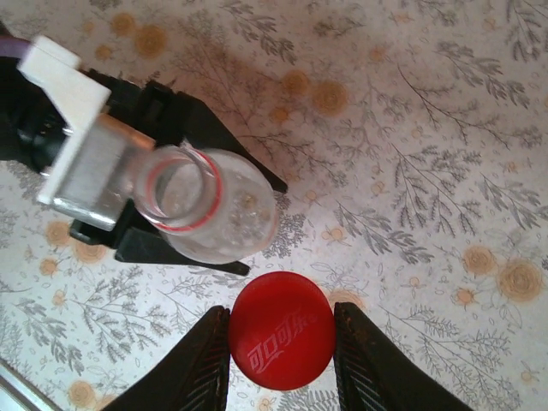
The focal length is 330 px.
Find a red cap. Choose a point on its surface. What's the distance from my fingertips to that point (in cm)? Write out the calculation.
Where the fingertips would meet: at (282, 320), depth ≈ 9.6 cm
Red cap: at (280, 336), depth ≈ 8.8 cm
Ahead = object depth − fingertip depth = 8.8 − 9.6 = -0.8 cm
Right of the fingertips ≈ -0.1 cm
Down from the fingertips ≈ 0.2 cm
Distance = √(ahead² + right² + down²) = √((-0.8)² + (-0.1)² + 0.2²) = 0.8 cm
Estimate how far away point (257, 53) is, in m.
0.36
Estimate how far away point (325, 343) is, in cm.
8.9
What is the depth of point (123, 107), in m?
0.13
